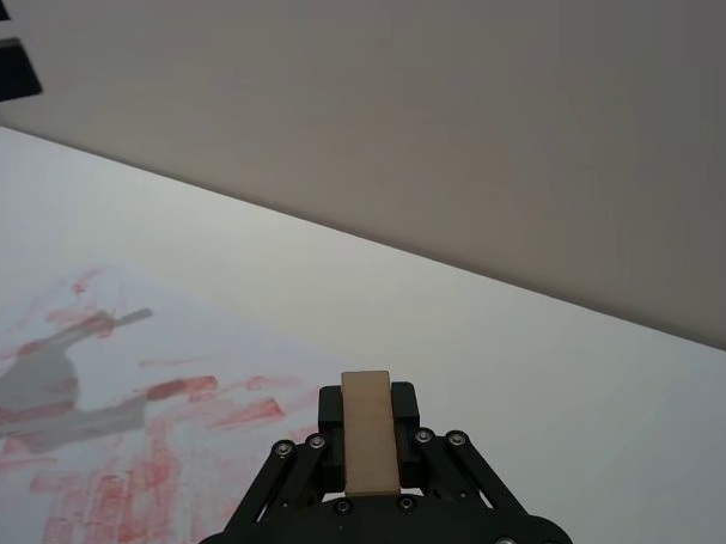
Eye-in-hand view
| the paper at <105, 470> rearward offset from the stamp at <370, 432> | 0.094 metres |
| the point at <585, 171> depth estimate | 0.339 metres |
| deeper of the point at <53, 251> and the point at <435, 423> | the point at <53, 251> |
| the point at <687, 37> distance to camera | 0.284 metres |
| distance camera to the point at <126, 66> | 0.515 metres |
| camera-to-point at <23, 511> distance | 0.223 metres |
